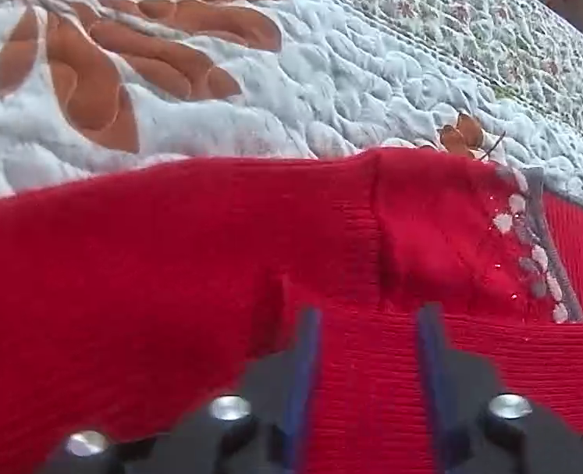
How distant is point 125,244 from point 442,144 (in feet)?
0.590

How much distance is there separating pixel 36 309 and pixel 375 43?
224 mm

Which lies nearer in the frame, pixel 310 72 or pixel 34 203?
pixel 34 203

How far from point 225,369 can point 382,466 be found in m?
0.059

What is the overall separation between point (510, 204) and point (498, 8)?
0.700 feet

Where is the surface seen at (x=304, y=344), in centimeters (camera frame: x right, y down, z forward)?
(0.3, 2.4, 10.3)

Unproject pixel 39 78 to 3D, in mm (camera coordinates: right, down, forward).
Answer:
(-84, -48, 135)

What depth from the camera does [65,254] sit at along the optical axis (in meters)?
0.116

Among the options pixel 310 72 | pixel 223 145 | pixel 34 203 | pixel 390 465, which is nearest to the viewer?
pixel 34 203

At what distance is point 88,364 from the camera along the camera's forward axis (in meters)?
0.110

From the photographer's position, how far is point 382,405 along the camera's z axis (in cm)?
14.9

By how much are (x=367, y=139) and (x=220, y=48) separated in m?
0.080

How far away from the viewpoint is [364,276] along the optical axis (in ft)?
0.577

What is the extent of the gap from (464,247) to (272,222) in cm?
9.9

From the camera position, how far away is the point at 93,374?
0.360ft

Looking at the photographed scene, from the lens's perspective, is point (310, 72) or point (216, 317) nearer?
point (216, 317)

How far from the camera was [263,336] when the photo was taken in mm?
139

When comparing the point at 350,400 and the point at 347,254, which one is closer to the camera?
the point at 350,400

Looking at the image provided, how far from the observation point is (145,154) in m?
0.145

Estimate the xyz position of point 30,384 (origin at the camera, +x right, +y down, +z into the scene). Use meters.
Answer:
(-0.065, 0.037, 0.101)

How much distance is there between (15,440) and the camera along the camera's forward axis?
9.4cm

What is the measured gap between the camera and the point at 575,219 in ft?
0.851

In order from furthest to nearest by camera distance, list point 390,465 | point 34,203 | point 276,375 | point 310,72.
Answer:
point 310,72
point 390,465
point 34,203
point 276,375
